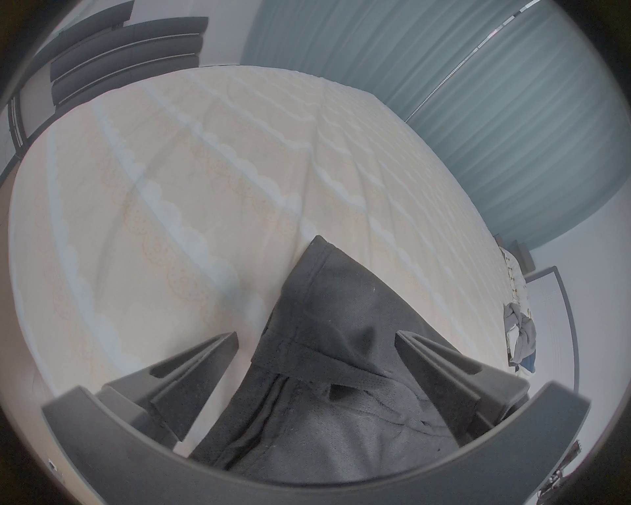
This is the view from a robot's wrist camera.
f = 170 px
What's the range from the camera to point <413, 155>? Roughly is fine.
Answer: 44 cm
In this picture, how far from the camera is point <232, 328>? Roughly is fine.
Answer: 9 cm
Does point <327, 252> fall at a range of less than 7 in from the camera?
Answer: yes
